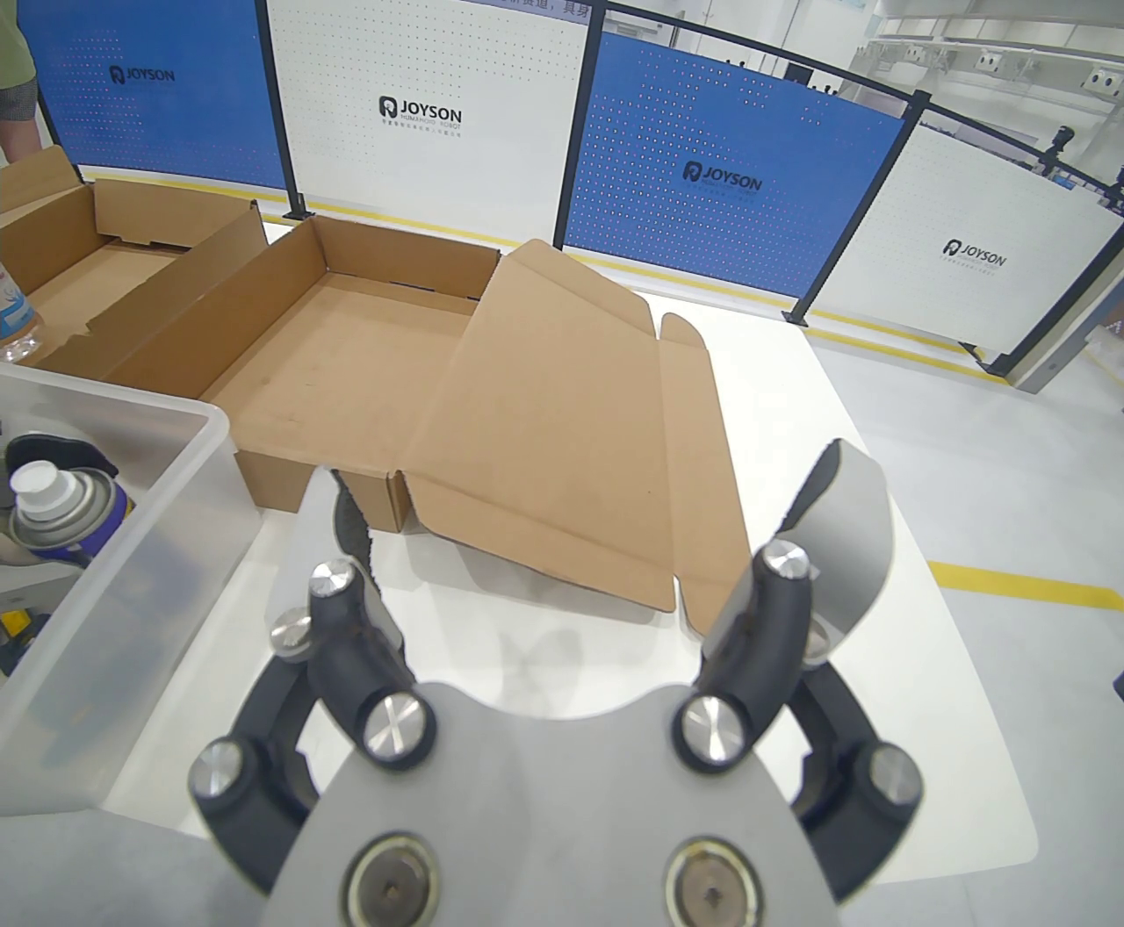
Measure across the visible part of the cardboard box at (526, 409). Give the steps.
Actual span ≈ 48.2 cm
Edge pixels: (184, 311), (731, 468)
Apparent span = √((731 - 184)² + (468 - 311)²) = 569 px
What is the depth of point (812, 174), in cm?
197.9
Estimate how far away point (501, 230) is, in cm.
233.8
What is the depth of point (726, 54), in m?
1.832
